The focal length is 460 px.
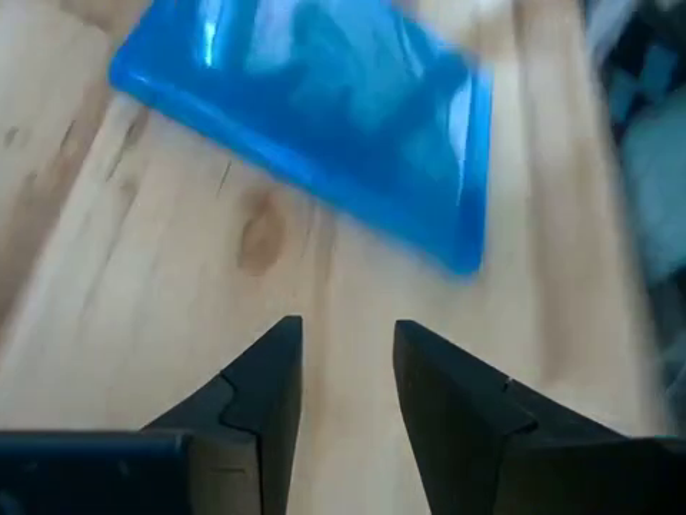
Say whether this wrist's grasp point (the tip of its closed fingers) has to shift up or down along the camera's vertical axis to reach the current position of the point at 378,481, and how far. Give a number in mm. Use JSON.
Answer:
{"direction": "down", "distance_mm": 56}

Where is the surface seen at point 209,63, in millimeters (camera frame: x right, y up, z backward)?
(-54, 78, -183)

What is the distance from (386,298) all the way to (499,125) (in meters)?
0.147

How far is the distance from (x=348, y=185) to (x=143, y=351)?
0.343ft

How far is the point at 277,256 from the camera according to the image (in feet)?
0.560

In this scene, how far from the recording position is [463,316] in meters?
0.204

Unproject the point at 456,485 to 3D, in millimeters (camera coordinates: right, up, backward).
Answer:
(18, -37, -75)

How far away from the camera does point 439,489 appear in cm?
8.1

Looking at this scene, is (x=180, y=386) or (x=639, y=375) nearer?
(x=180, y=386)

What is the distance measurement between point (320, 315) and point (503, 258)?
0.355 feet

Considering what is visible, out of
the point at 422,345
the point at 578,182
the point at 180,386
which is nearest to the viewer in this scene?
the point at 422,345

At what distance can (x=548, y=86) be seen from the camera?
0.321 metres

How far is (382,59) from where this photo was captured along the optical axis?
23.9 cm

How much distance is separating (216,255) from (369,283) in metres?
0.062

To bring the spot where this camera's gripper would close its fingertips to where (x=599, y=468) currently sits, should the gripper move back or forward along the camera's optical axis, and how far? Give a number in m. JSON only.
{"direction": "back", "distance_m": 0.065}

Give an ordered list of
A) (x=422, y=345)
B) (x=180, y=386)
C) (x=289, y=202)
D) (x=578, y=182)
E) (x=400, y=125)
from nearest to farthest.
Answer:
(x=422, y=345) < (x=180, y=386) < (x=289, y=202) < (x=400, y=125) < (x=578, y=182)

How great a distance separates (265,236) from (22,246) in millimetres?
78

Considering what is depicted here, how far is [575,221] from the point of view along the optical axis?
275mm

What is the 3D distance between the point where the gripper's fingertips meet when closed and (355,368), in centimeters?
6.3

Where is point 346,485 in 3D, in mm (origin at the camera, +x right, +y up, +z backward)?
(1, -75, -151)

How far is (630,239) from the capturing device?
0.972 feet

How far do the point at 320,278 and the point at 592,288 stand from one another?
16.5 cm

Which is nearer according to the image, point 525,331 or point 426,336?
point 426,336

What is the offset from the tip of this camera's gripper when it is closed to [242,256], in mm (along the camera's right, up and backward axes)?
(-40, 21, -54)

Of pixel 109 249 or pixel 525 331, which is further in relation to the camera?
pixel 525 331

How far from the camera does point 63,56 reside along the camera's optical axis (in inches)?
6.25

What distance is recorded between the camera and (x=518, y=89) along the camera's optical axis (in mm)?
300
